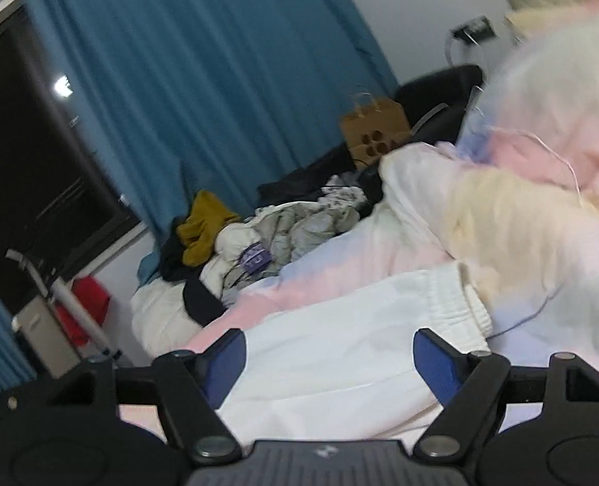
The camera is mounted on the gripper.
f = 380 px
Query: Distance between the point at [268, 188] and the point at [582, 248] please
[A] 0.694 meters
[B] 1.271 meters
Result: [B] 1.271 meters
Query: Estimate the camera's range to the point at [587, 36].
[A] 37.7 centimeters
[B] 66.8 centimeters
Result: [A] 37.7 centimeters
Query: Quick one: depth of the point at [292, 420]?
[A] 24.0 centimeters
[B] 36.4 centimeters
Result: [B] 36.4 centimeters
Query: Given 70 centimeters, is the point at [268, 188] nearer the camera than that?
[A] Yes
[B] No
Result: [B] No
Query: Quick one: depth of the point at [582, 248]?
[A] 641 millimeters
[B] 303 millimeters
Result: [B] 303 millimeters
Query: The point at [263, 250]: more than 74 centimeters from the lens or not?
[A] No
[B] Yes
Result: [B] Yes
